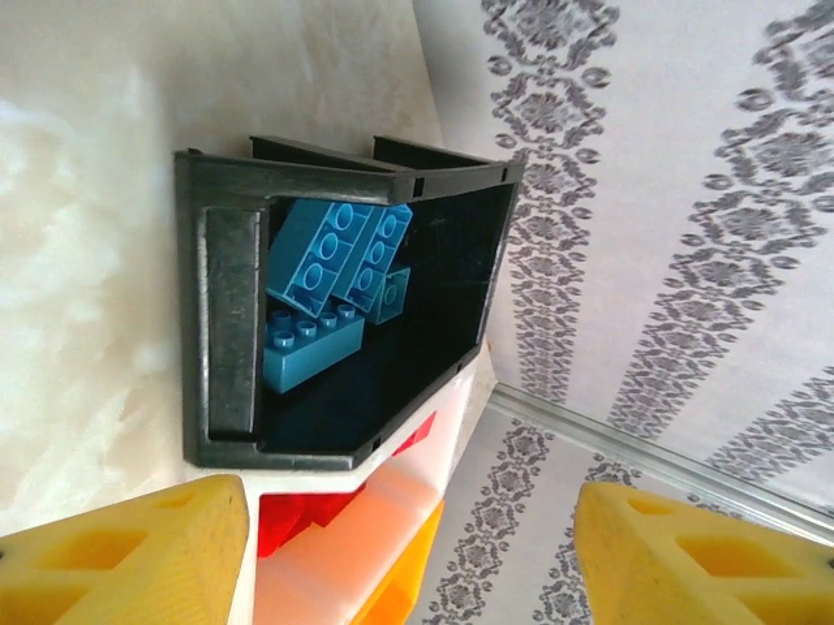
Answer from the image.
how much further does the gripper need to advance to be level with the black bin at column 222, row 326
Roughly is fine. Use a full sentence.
Along the gripper's pointing direction, the black bin at column 222, row 326 lies ahead of the fingertips by 9 cm.
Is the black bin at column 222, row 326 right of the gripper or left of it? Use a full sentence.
The side of the gripper that the black bin at column 222, row 326 is on is the left.
